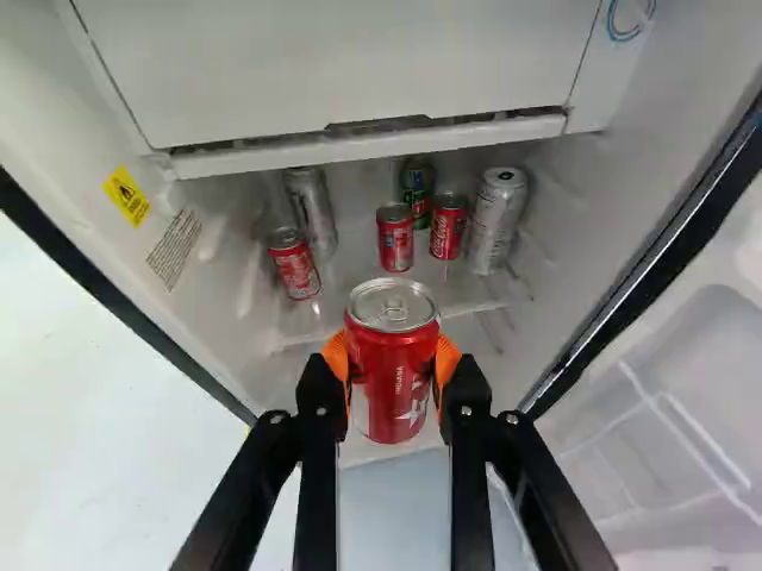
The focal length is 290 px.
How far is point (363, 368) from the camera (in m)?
0.172
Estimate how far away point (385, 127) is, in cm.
23.6
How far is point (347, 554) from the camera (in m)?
0.531
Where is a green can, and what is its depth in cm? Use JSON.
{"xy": [417, 173], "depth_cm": 44.9}
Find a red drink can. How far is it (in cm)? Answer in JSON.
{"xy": [393, 217], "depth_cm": 42.5}
